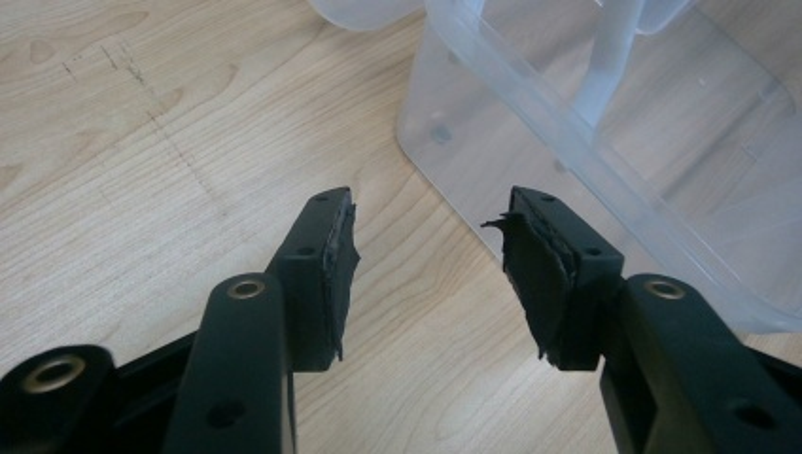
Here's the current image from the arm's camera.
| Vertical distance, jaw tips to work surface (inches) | 4.3 |
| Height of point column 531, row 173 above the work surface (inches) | 2.6 |
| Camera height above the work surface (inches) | 8.1 |
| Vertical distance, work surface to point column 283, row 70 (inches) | 0.0 |
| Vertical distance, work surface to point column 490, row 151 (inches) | 2.2 |
